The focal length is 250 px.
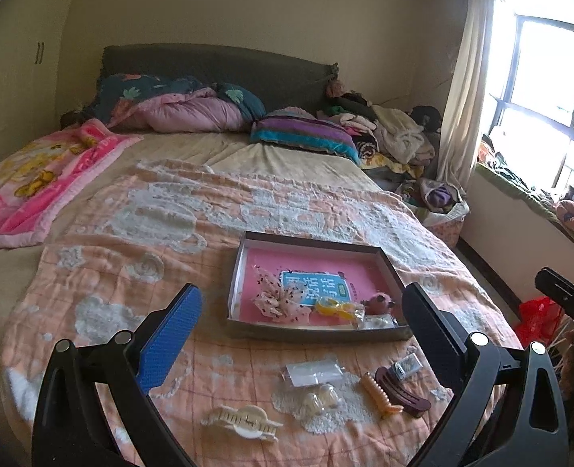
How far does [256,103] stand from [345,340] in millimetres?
1345

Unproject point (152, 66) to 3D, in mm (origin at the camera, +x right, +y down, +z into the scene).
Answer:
(-1161, -1368, 1506)

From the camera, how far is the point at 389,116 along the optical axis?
5.795ft

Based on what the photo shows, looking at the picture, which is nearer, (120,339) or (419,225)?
(120,339)

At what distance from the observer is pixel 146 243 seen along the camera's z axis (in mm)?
434

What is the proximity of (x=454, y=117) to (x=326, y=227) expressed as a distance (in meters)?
1.716

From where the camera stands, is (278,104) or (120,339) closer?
(120,339)

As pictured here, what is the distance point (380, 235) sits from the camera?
662 mm

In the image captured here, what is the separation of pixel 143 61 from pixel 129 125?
3.487 ft

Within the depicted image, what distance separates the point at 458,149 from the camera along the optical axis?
1526 mm

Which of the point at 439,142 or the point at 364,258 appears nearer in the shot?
the point at 364,258

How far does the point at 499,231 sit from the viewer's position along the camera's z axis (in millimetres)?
1309

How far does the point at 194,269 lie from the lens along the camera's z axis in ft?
1.331

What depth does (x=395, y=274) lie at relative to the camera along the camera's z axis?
0.452 meters

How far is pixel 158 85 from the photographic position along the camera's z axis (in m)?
1.035

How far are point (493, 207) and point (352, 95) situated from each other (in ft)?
4.869

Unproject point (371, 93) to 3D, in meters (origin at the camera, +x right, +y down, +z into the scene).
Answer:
(0.829, -1.383, 2.072)
